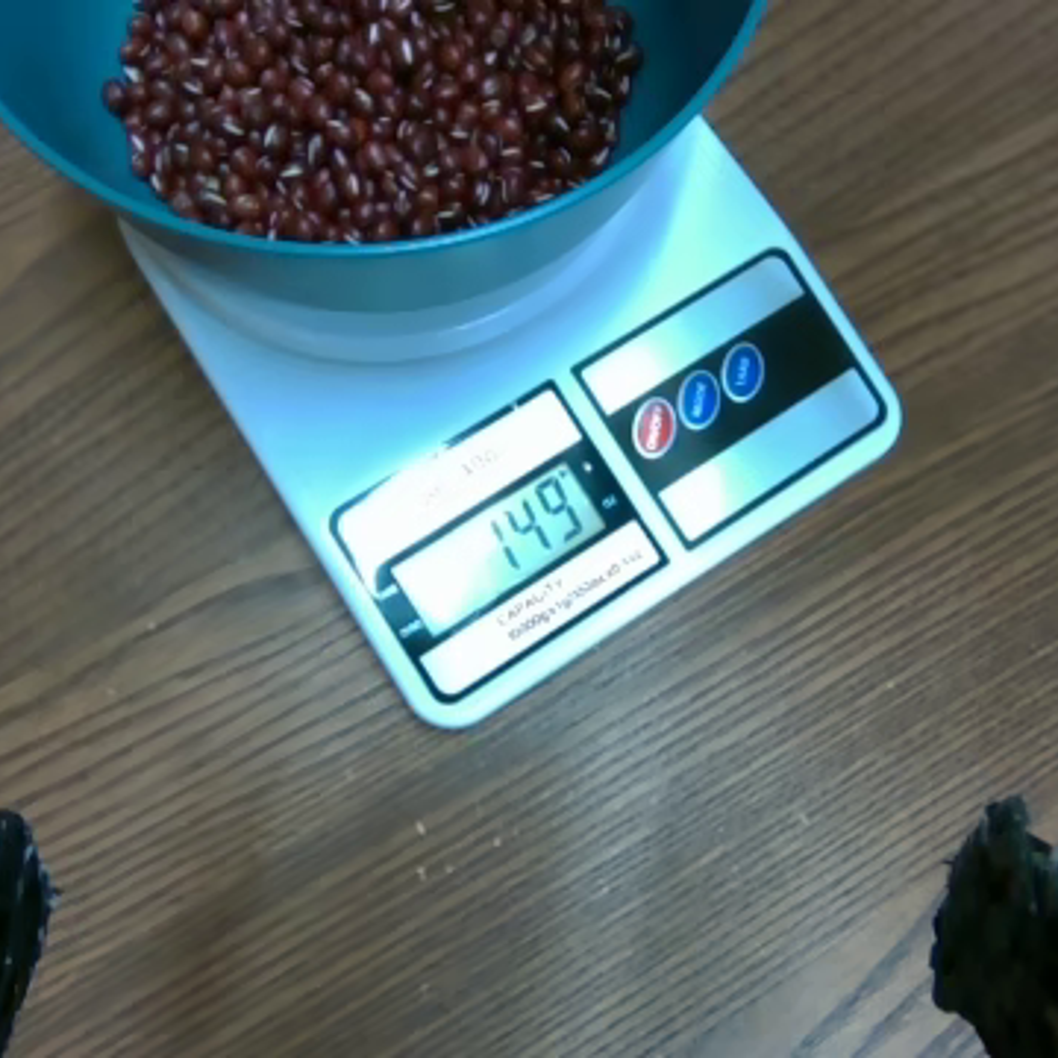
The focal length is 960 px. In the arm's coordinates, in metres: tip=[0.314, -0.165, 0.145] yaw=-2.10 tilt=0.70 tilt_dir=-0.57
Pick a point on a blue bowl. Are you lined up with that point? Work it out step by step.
Blue bowl: pixel (33, 45)
Going straight down, the gripper lands at: (489, 810)
Gap right in the picture ≈ -0.100 m
Gap up in the picture ≈ 0.158 m
Picture right, in the arm's axes = (cos(yaw), sin(yaw)) = (cos(-2.10), sin(-2.10)) = (-0.505, -0.863)
Picture up, in the arm's axes = (-sin(yaw), cos(yaw)) = (0.863, -0.505)
Move = gap right × picture right + gap up × picture up = -0.100 × (-0.505, -0.863) + 0.158 × (0.863, -0.505) = (0.187, 0.007) m
Goal = tip + move = (0.314, -0.165) + (0.187, 0.007) = (0.501, -0.158) m
Length of the move = √(0.187² + 0.007²) = 0.187 m
Lined up (within 0.02 m)? 0.187 ≥ 0.02, so no
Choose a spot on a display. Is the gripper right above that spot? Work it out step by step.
Display: pixel (539, 524)
Going straight down, the gripper lands at: (489, 810)
Gap right in the picture ≈ 0.011 m
Gap up in the picture ≈ 0.070 m
Picture right, in the arm's axes = (cos(yaw), sin(yaw)) = (cos(-2.10), sin(-2.10)) = (-0.505, -0.863)
Picture up, in the arm's axes = (-sin(yaw), cos(yaw)) = (0.863, -0.505)
Move = gap right × picture right + gap up × picture up = 0.011 × (-0.505, -0.863) + 0.070 × (0.863, -0.505) = (0.055, -0.045) m
Goal = tip + move = (0.314, -0.165) + (0.055, -0.045) = (0.369, -0.210) m
Length of the move = √(0.055² + (-0.045)²) = 0.071 m
Lined up (within 0.02 m)? 0.071 ≥ 0.02, so no
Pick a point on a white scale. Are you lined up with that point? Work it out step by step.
White scale: pixel (539, 442)
Going straight down, the gripper lands at: (489, 810)
Gap right in the picture ≈ 0.011 m
Gap up in the picture ≈ 0.091 m
Picture right, in the arm's axes = (cos(yaw), sin(yaw)) = (cos(-2.10), sin(-2.10)) = (-0.505, -0.863)
Picture up, in the arm's axes = (-sin(yaw), cos(yaw)) = (0.863, -0.505)
Move = gap right × picture right + gap up × picture up = 0.011 × (-0.505, -0.863) + 0.091 × (0.863, -0.505) = (0.073, -0.055) m
Goal = tip + move = (0.314, -0.165) + (0.073, -0.055) = (0.387, -0.220) m
Length of the move = √(0.073² + (-0.055)²) = 0.091 m
Lined up (within 0.02 m)? 0.091 ≥ 0.02, so no
